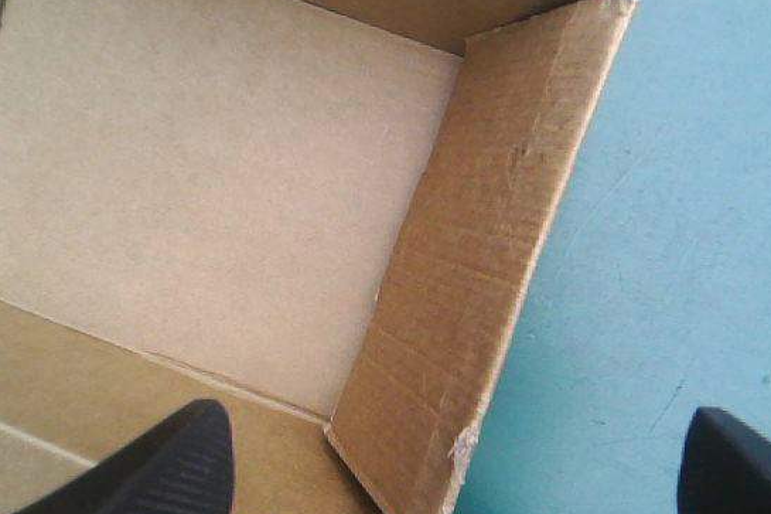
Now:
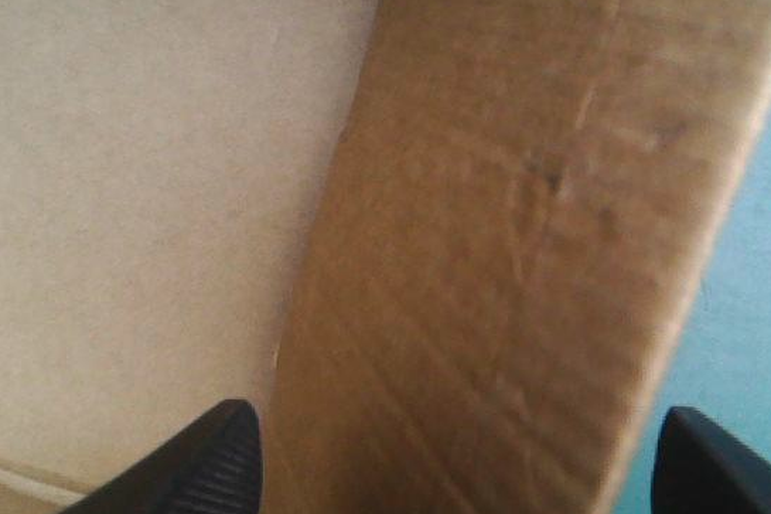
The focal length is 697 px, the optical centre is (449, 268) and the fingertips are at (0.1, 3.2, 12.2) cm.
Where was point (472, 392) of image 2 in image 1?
[489, 236]
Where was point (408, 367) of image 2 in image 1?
[459, 246]
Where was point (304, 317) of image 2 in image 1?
[398, 264]
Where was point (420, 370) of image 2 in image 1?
[465, 243]
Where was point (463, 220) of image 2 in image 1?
[487, 179]
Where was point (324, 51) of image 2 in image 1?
[411, 139]
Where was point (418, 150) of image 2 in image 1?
[466, 162]
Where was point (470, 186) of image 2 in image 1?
[491, 165]
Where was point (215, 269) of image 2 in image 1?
[341, 256]
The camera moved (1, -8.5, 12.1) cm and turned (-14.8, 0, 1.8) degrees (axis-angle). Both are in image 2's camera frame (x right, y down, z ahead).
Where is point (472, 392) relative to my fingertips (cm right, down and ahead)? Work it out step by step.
Same point in image 1: (489, 236)
Lens distortion: small
Without the rotation = (489, 236) rotated by (14.8, 0, -1.8) degrees = (487, 48)
Shift in y = 48 − 392 = -344 px
Pixels from centre = 48 − 268 = -220 px
Depth = (focal length × move down − pixels from centre × move ahead) / shift = (697 × (-8.5) − (-220) × 12.1) / (-344) = (-5924.5 − (-2662)) / (-344) = -3262.5 / (-344) = 9.5 cm
Right of the camera = (x − centre x) × depth / focal length = (472 − 449) × 9.5 / 697 = 0.3 cm
Down from the camera = (y − centre y) × depth / focal length = (392 − 268) × 9.5 / 697 = 1.7 cm
Offset = (right, down, depth) − fingertips = (0.3, 1.7, 9.5) − (0.1, 3.2, 12.2) = (0.2, -1.5, -2.7) cm
Would the fingertips close on that exact spot? no
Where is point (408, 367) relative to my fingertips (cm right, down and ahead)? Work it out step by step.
Same point in image 1: (459, 246)
Lens distortion: small
Without the rotation = (459, 246) rotated by (14.8, 0, -1.8) degrees = (456, 60)
Shift in y = 60 − 367 = -307 px
Pixels from centre = 60 − 268 = -208 px
Depth = (focal length × move down − pixels from centre × move ahead) / shift = (697 × (-8.5) − (-208) × 12.1) / (-307) = (-5924.5 − (-2516.8)) / (-307) = -3407.7 / (-307) = 11.1 cm
Right of the camera = (x − centre x) × depth / focal length = (408 − 449) × 11.1 / 697 = -0.7 cm
Down from the camera = (y − centre y) × depth / focal length = (367 − 268) × 11.1 / 697 = 1.6 cm
Offset = (right, down, depth) − fingertips = (-0.7, 1.6, 11.1) − (0.1, 3.2, 12.2) = (-0.8, -1.6, -1.1) cm
Would the fingertips close on that exact spot? no
